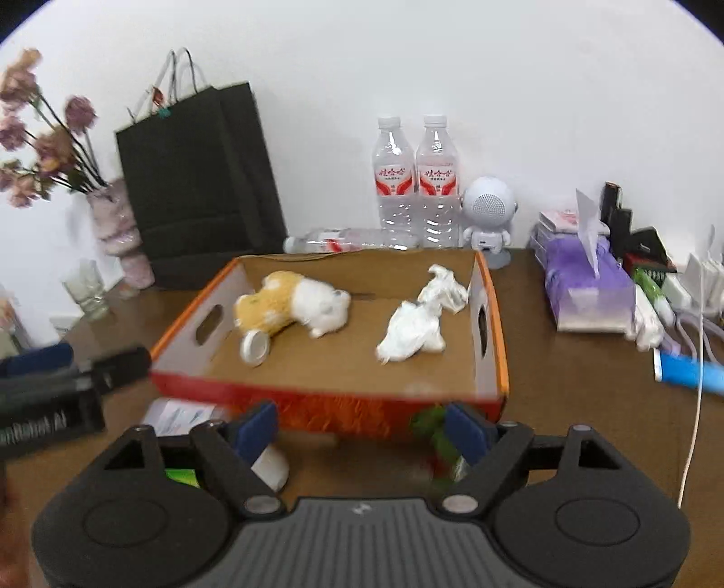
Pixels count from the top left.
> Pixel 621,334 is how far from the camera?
33.4 centimeters.
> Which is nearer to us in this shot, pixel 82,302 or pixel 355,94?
Pixel 355,94.
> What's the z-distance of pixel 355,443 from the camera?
28.2 centimeters.
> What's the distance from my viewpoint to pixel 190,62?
39.8 centimeters.
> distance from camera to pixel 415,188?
46.7 centimeters.
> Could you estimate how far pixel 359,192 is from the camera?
53.1 centimeters.
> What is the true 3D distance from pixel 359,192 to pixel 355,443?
41.1 centimeters.
